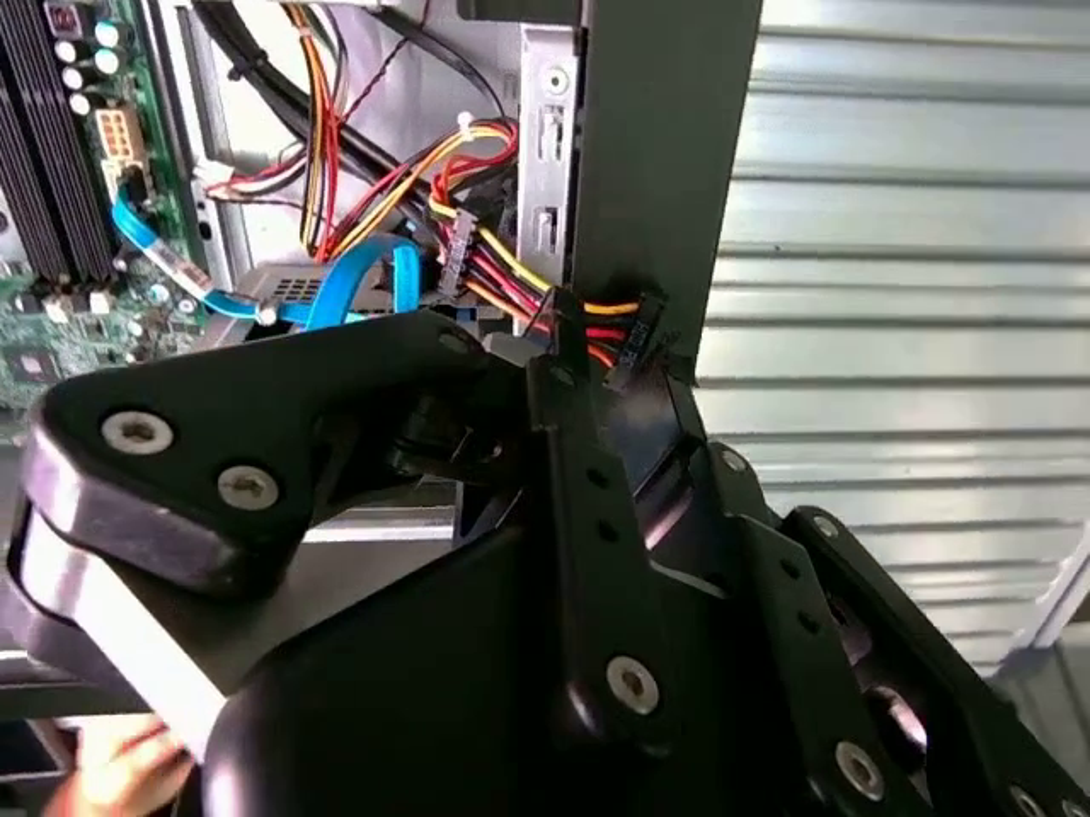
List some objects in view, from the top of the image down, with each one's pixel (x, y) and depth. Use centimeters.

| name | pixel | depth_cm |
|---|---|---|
| black memory module slot | [84, 217] | 29.0 |
| multicolored wire bundle | [481, 268] | 16.8 |
| blue flat cable | [331, 307] | 15.9 |
| green motherboard | [145, 317] | 32.3 |

